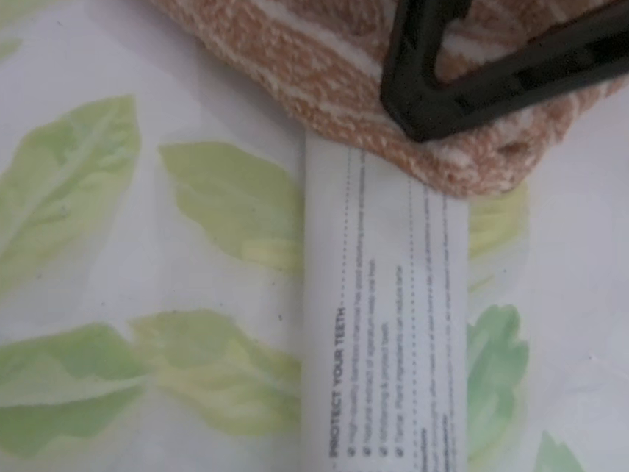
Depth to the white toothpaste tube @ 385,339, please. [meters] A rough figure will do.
0.09

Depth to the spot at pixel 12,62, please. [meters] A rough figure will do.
0.14

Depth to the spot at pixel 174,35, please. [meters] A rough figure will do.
0.14

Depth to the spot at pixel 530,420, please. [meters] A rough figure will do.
0.11

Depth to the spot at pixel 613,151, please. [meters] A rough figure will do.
0.14

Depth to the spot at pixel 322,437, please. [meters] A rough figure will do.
0.09

